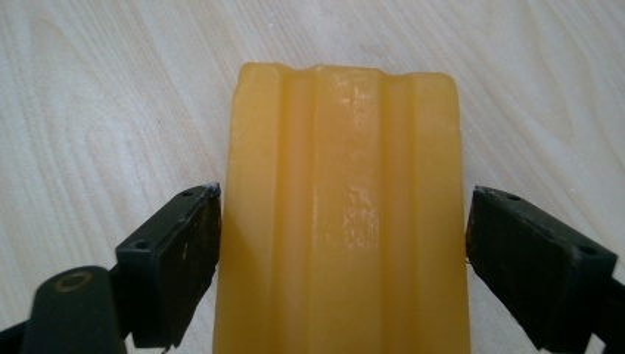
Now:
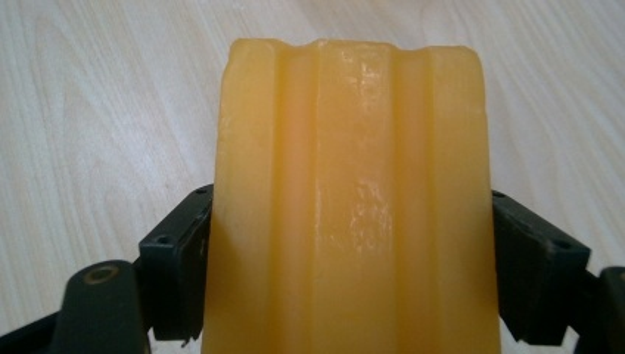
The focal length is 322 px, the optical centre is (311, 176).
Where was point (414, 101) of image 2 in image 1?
moved
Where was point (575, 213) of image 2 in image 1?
[619, 133]
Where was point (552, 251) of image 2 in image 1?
on the gripper
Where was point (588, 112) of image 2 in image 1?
out of view
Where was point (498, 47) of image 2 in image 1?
out of view
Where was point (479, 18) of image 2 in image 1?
out of view
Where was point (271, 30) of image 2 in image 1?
out of view
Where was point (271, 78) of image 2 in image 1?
moved
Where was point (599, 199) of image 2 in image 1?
out of view
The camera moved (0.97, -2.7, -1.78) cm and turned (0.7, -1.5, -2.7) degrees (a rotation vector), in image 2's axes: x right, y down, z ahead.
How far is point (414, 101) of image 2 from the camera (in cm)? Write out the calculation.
Same point in image 1: it moved, so can't triangulate
Depth ≈ 8.0 cm
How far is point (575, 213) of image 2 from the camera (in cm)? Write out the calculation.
Same point in image 1: (619, 133)
Lens distortion: small
Corrected for the turn = (619, 133) rotated by (-0.7, 1.5, 2.7) degrees = (637, 151)
Shift in x = 637 - 575 = 62 px
Pixels from centre = 637 - 311 = 326 px
Depth = (focal length * move right - pixels from centre * move ahead) / shift = (322 * 0.97 - 326 * (-1.78)) / 62 = (312.34 - (-580.28)) / 62 = 892.62 / 62 = 14.4 cm
